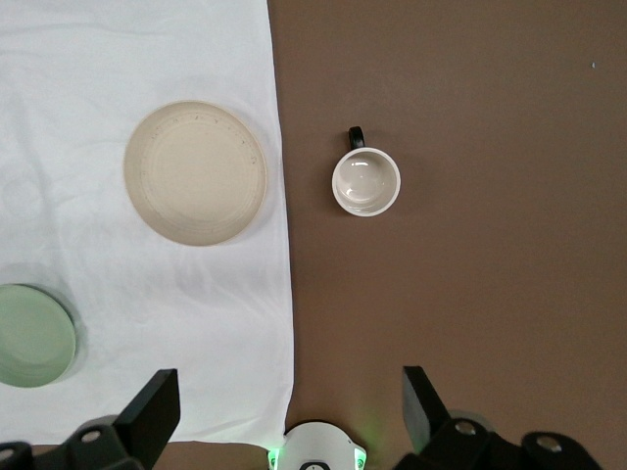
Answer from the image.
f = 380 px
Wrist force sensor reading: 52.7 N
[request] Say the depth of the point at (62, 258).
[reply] roughly 65.1 centimeters
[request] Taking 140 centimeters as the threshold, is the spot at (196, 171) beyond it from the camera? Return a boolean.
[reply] false
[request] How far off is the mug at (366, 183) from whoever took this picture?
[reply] roughly 60.6 centimeters
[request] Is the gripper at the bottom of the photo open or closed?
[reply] It is open.
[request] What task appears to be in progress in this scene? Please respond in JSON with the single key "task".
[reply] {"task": "arranging or clearing tableware"}
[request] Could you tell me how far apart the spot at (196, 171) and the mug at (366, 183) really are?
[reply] roughly 27.3 centimeters
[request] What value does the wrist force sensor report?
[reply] The wrist force sensor reports 52.7 N.
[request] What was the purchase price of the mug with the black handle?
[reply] The photo cannot tell.
